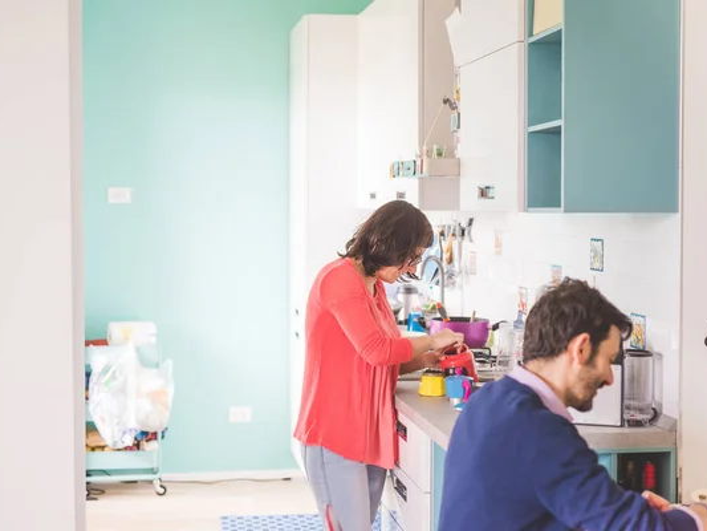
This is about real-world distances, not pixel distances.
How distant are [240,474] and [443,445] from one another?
3.54 m

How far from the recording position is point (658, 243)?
2937 millimetres

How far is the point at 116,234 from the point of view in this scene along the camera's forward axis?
5.99m

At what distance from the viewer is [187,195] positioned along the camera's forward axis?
608 cm

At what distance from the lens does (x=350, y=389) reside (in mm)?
3209

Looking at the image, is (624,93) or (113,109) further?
(113,109)

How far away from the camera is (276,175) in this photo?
20.2 ft

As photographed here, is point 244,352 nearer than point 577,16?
No

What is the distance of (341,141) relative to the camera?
557 cm

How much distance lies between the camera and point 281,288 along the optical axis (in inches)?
244

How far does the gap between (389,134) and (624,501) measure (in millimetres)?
3152

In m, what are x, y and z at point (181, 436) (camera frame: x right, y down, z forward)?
(-0.94, 0.93, 6.15)

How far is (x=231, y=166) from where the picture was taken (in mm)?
6117

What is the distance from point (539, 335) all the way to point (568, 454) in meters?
0.23

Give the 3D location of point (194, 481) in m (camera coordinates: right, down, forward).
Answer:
(-0.87, 1.18, 6.15)

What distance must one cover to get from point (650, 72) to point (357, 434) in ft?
4.17

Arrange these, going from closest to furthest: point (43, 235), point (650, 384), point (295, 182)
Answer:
point (43, 235) → point (650, 384) → point (295, 182)

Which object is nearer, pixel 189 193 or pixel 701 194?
pixel 701 194

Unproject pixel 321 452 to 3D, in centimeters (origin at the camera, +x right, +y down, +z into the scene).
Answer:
(-9, 53, 319)

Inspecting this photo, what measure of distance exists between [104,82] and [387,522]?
322cm

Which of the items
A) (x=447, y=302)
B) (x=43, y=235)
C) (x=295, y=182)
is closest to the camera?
(x=43, y=235)

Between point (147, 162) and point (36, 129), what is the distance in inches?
141

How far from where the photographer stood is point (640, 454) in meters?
2.77
